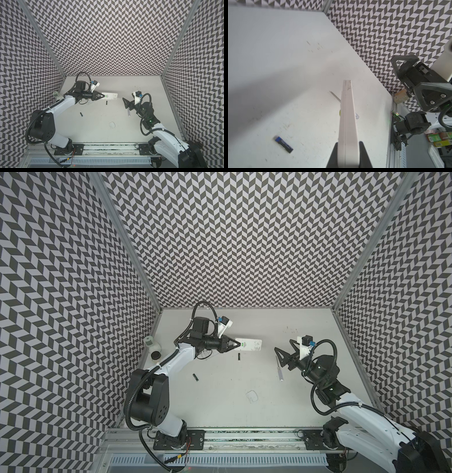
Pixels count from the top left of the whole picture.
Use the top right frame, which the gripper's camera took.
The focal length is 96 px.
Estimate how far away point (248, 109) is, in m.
0.203
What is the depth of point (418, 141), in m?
0.633
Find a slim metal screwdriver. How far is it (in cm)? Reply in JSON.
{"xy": [335, 96], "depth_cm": 36.8}
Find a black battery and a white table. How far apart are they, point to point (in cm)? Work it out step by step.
Black battery: pixel (284, 144), depth ≈ 20.8 cm
White table: pixel (256, 65), depth ≈ 24.9 cm
Gap in the image plane ≈ 19.5 cm
Depth gap = 24.9 − 20.8 = 4.1 cm
Distance = √(gap in the image plane² + depth gap²) = √(19.5² + 4.1²) = 19.9 cm
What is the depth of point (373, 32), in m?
0.618
